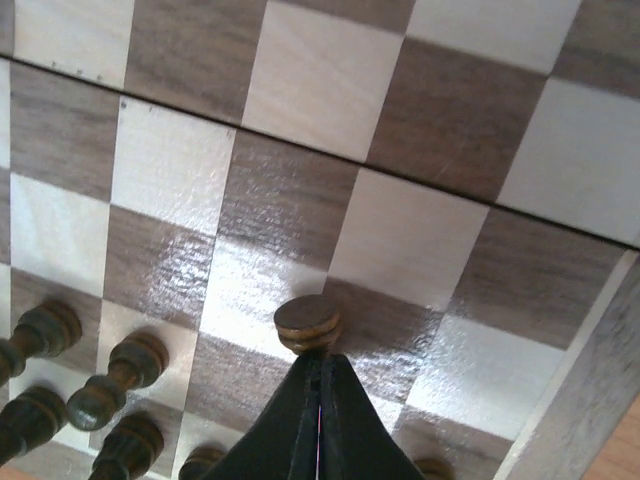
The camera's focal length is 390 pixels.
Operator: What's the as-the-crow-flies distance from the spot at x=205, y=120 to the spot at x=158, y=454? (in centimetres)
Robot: 10.7
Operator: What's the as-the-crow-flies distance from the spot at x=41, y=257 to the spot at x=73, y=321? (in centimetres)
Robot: 2.1
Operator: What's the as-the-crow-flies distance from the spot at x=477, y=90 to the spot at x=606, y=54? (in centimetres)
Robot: 2.5
